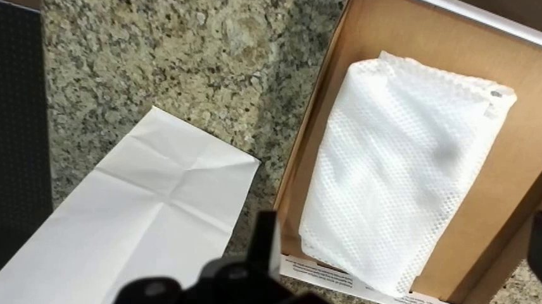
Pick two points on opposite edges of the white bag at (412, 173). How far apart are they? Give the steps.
Actual size ~ 17.9 cm
Endpoints: (326, 129), (462, 199)
Size in pixels = sqrt((462 - 326)**2 + (199 - 129)**2) = 153 px
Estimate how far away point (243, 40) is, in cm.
51.1
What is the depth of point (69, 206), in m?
0.395
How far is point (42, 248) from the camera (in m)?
0.356
